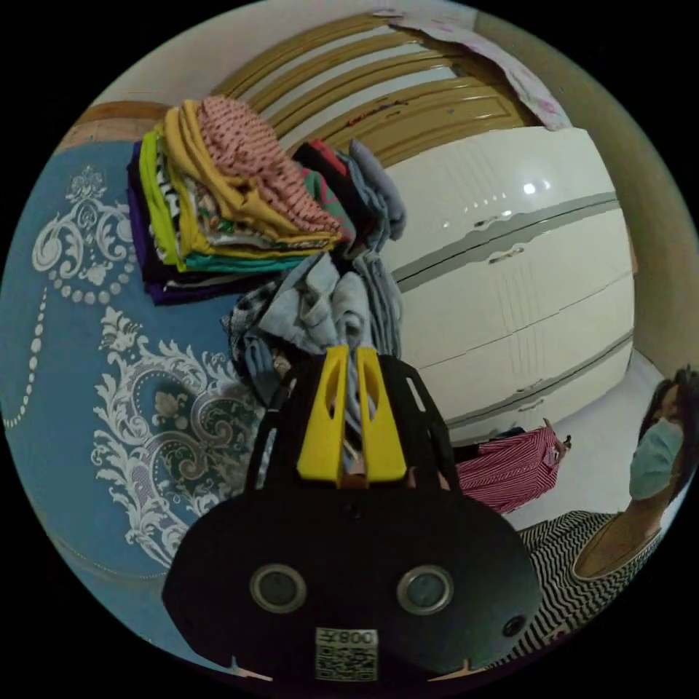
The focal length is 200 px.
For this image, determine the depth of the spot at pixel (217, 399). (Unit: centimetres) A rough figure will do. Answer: 32
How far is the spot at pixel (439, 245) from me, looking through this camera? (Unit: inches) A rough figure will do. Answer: 39
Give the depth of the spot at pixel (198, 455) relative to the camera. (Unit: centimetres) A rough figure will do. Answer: 25
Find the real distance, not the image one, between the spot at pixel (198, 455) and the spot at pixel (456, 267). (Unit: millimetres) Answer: 1345
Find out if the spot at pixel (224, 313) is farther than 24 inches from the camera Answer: Nope
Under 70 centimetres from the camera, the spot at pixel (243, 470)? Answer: Yep
